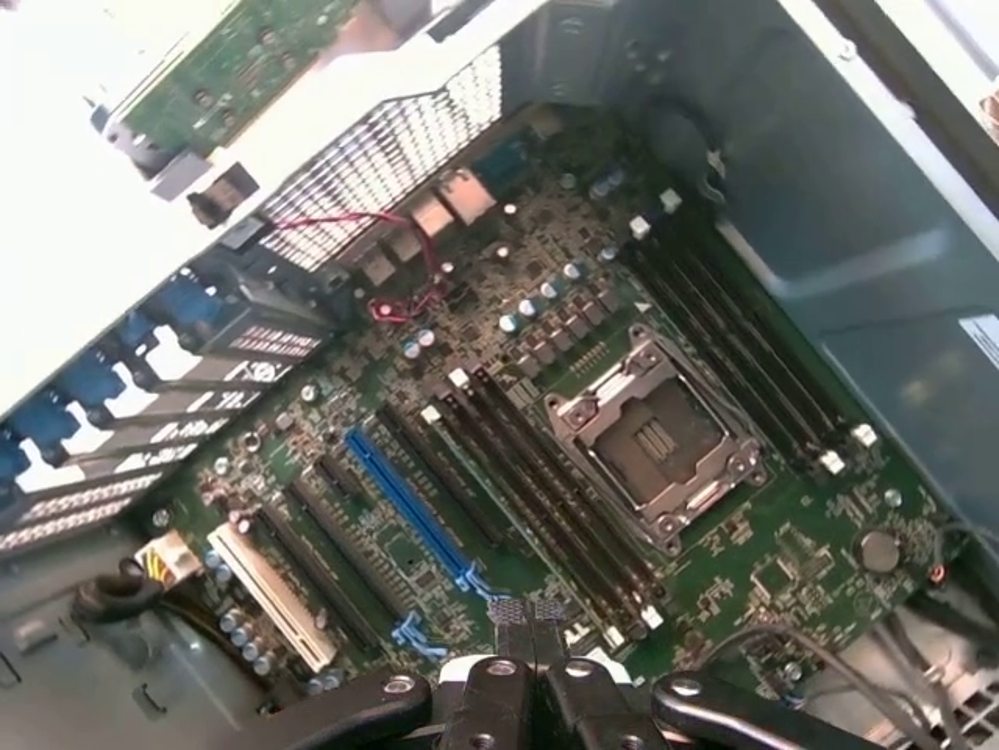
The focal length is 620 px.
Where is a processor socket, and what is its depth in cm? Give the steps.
Pixel: (661, 438)
Edge pixels: (606, 372), (712, 503)
Apparent size = √((712 - 606)² + (503 - 372)²) = 169 px
Actual size ≈ 8.4 cm
Distance = focal length · actual size / apparent size = 620 · 8.4 / 169 = 30.8 cm
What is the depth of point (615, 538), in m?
0.306
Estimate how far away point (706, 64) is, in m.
0.229
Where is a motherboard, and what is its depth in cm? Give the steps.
Pixel: (604, 433)
Edge pixels: (298, 682), (778, 309)
Apparent size = √((778 - 298)² + (682 - 309)²) = 608 px
Actual size ≈ 30.9 cm
Distance = focal length · actual size / apparent size = 620 · 30.9 / 608 = 31.5 cm
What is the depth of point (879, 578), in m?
0.309
